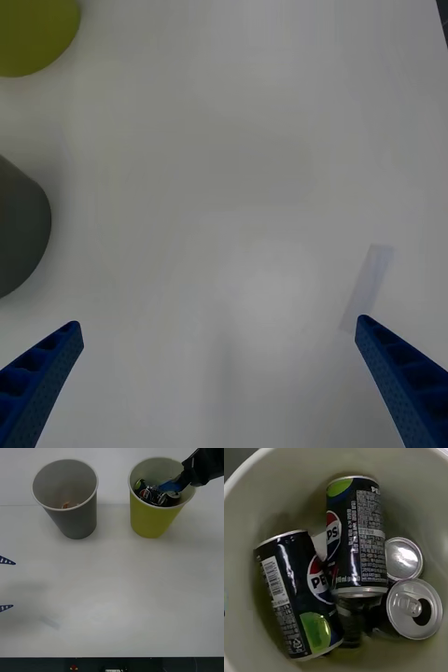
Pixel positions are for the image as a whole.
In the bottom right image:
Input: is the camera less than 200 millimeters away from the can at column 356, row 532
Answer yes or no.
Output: no
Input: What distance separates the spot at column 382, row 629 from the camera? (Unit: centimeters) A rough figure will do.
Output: approximately 28 centimeters
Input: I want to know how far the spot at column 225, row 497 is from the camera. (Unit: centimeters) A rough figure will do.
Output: approximately 20 centimeters
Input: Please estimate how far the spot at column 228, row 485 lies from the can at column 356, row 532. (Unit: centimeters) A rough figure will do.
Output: approximately 11 centimeters
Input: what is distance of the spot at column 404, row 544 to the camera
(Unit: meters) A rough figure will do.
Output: approximately 0.32 meters
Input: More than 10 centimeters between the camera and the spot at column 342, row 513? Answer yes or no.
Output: yes
